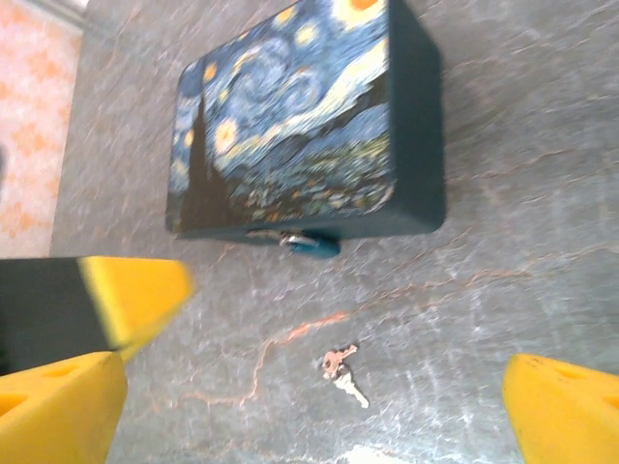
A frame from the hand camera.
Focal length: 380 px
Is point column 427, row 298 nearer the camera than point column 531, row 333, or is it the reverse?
point column 531, row 333
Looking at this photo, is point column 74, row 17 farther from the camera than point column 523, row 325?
yes
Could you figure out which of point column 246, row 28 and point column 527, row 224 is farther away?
point column 246, row 28
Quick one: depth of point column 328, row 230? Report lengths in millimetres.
220 mm
